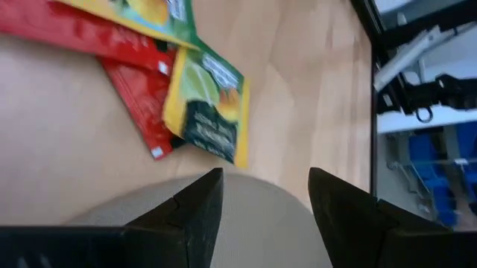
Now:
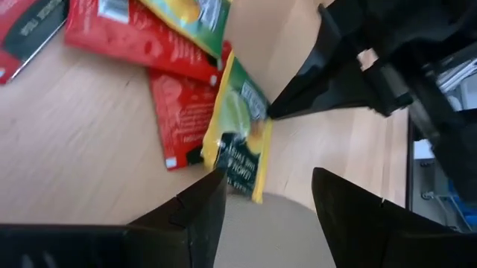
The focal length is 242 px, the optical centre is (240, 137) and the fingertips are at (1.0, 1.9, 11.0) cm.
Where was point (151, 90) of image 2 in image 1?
[111, 79]
